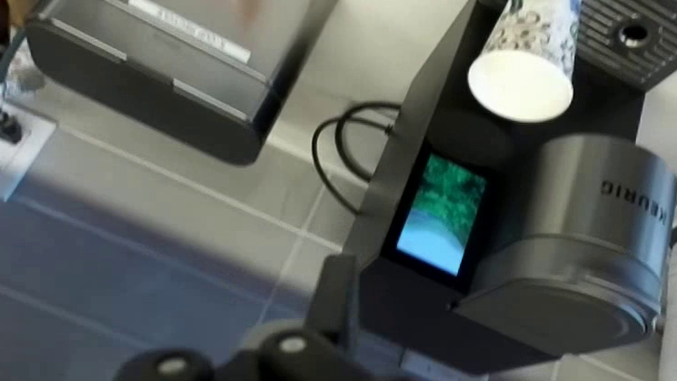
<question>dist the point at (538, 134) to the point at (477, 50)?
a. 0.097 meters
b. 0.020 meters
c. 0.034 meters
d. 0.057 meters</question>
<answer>a</answer>
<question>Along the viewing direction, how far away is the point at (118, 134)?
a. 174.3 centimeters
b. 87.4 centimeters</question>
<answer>b</answer>
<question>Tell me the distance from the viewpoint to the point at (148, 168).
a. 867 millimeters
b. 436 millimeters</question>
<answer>a</answer>
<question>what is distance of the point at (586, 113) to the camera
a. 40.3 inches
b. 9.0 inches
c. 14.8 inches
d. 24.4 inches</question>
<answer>d</answer>
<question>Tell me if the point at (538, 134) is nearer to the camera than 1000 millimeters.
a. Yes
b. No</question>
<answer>a</answer>
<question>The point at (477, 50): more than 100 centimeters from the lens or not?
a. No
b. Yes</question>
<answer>a</answer>
